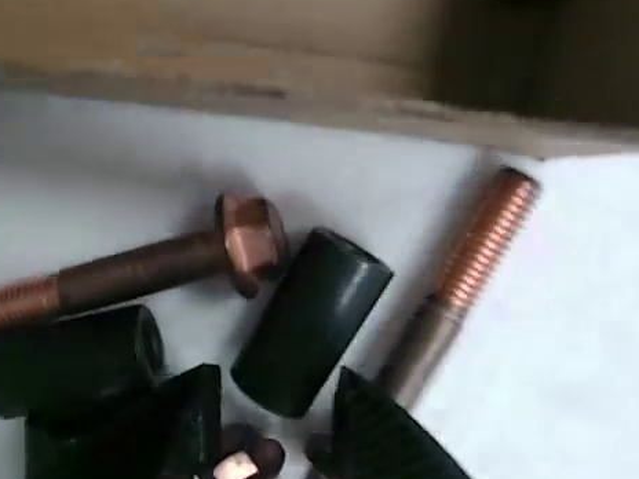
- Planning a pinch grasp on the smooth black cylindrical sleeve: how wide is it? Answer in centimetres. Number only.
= 1.9
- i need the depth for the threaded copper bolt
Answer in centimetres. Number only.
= 13.1
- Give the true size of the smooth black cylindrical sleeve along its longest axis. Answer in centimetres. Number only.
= 3.9
